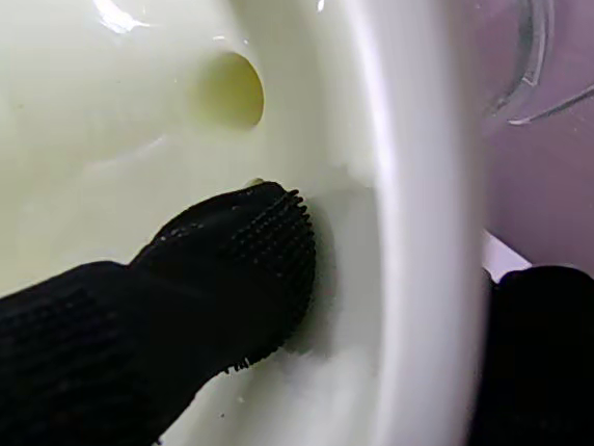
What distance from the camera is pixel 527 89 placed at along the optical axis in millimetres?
134

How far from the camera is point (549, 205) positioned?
38.9 cm

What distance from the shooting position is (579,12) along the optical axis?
0.12 m

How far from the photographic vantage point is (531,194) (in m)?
0.40

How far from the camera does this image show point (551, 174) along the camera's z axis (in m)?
0.37

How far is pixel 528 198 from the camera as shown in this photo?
15.91 inches
